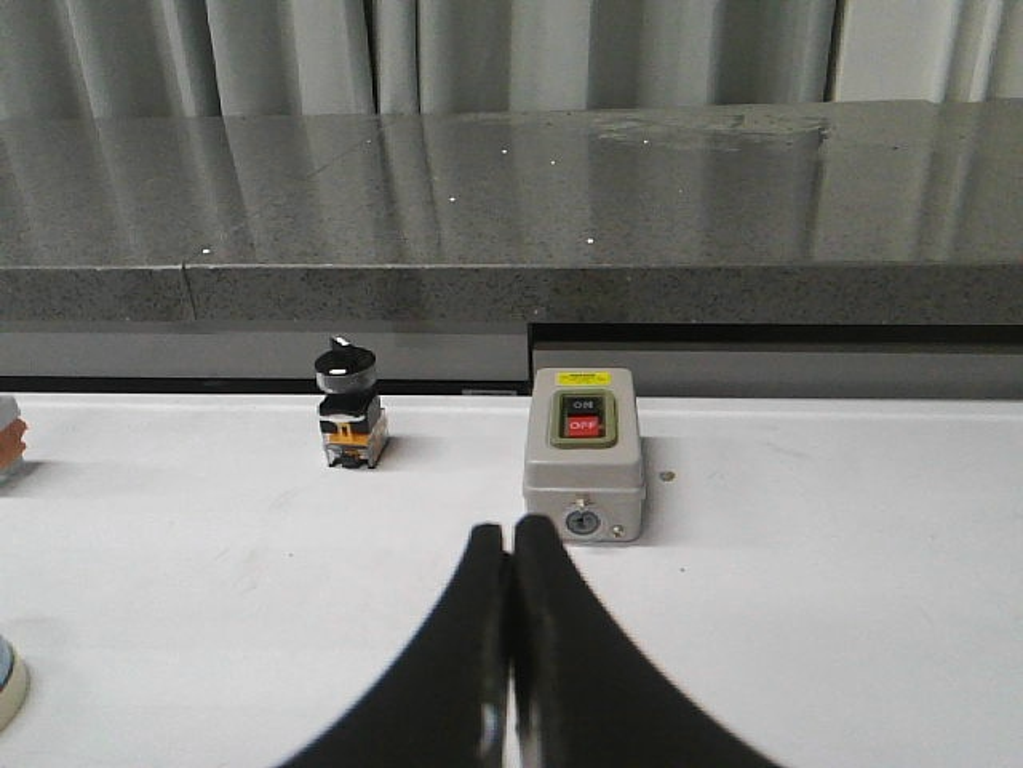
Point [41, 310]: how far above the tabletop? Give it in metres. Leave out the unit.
0.067
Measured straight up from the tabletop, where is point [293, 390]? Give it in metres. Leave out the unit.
0.000
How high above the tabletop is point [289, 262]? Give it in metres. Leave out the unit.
0.095
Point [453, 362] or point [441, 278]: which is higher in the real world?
point [441, 278]
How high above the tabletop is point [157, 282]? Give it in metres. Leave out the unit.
0.086
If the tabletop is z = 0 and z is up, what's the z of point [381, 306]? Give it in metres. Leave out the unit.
0.068
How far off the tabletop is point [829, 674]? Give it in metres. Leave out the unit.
0.000
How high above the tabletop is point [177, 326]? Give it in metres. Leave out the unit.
0.051
